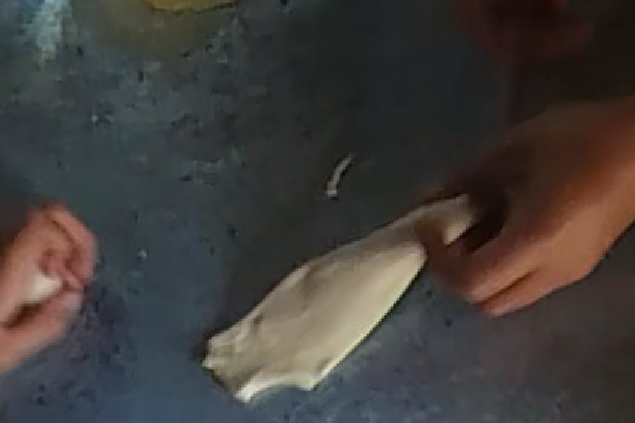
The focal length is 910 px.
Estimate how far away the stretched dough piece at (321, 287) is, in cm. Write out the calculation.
Edges: (227, 391), (467, 196)
Real span ≈ 17.4 cm
Span in the image = √((467 - 227)² + (391 - 196)²) = 309 px
Depth = focal length · real span / span in the image = 910 · 17.4 / 309 = 51.2 cm
